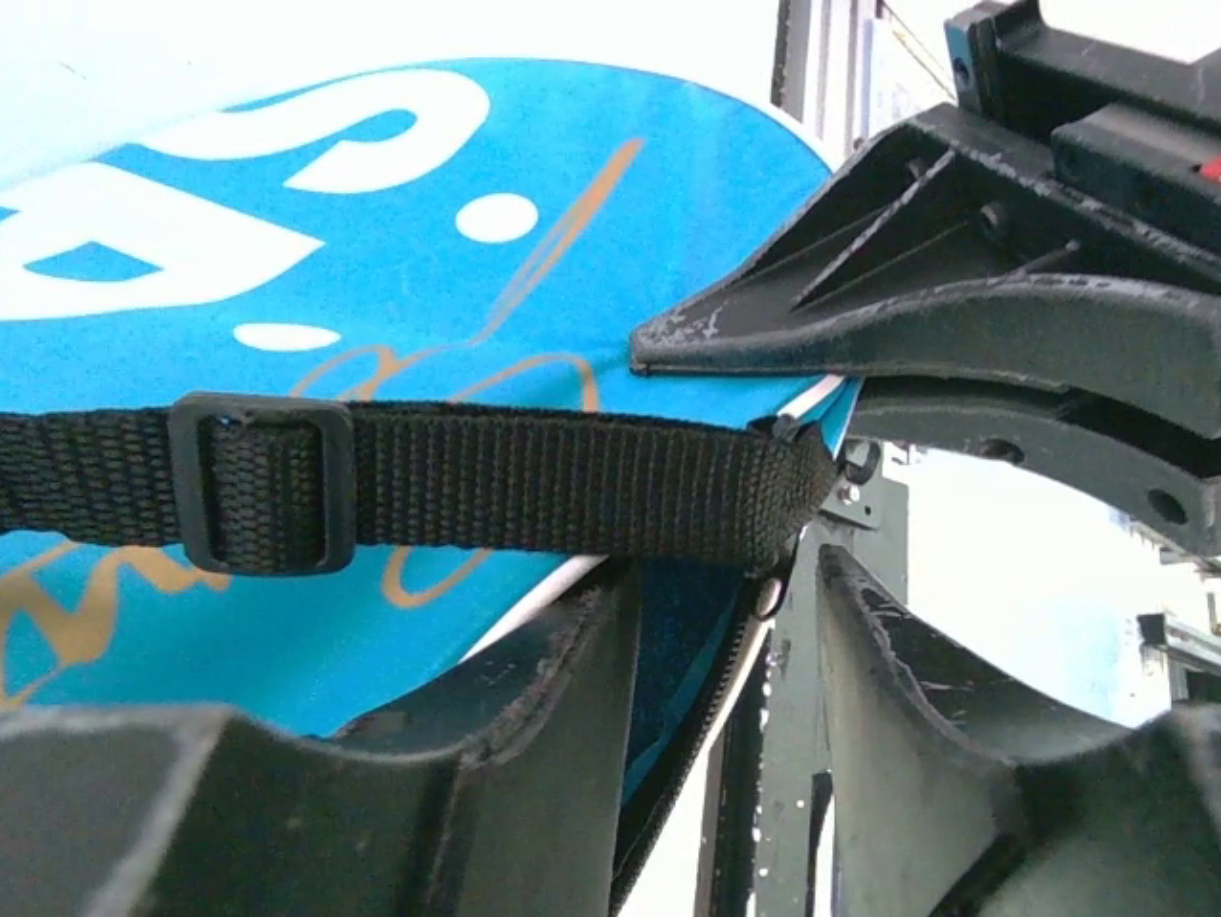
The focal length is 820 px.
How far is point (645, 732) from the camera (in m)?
0.14
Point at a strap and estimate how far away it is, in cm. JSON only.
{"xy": [265, 479], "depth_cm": 10.7}
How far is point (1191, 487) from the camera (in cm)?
13.2
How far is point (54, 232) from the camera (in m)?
0.19
